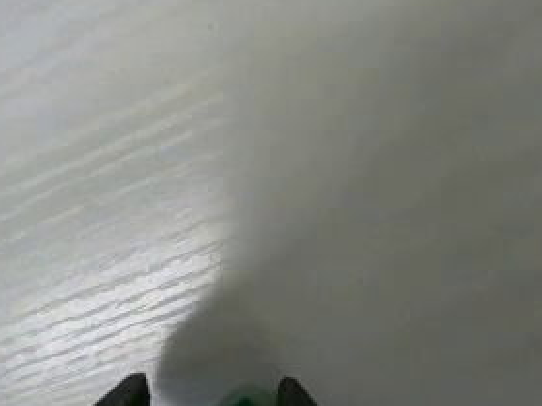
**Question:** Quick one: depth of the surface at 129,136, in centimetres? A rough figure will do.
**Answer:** 15 centimetres from the camera.

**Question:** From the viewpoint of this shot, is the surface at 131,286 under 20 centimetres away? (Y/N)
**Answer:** Y

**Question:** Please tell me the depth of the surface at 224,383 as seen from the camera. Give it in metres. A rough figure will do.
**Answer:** Maybe 0.15 metres.

